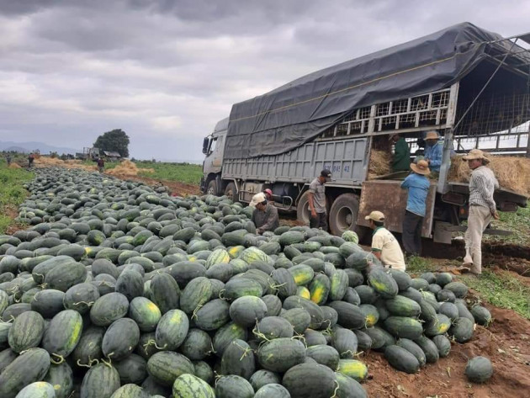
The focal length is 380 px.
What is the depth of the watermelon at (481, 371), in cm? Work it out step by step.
Endpoints: (464, 369), (493, 369)
Physical span ≈ 31.2 cm
Apparent span = 493 − 464 = 29 px
Depth = focal length × physical span / apparent span = 380 × 31.2 / 29 = 408.8 cm
